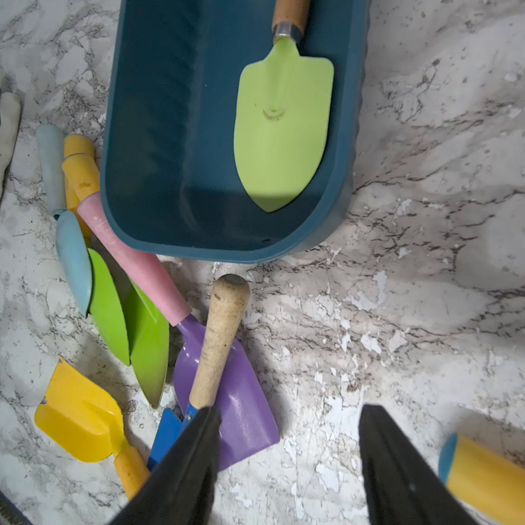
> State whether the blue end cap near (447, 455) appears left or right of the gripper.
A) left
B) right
B)
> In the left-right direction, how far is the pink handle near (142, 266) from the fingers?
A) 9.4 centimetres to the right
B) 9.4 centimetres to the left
B)
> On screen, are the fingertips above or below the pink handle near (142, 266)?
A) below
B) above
A)
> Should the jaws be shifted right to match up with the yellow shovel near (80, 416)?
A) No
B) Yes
A)
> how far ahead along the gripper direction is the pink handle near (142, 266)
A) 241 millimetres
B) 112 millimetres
B)
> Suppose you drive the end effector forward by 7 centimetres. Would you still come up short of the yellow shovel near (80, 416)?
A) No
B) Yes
B)
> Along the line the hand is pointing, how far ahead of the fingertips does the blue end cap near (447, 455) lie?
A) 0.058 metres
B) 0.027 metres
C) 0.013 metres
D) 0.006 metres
B)
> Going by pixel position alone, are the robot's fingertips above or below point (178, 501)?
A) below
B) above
B)
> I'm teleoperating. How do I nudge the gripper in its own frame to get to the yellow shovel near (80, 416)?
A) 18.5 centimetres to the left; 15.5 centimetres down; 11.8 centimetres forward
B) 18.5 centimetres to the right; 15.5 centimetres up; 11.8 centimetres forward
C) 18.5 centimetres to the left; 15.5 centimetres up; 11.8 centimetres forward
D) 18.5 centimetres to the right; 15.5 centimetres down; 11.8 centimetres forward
A)
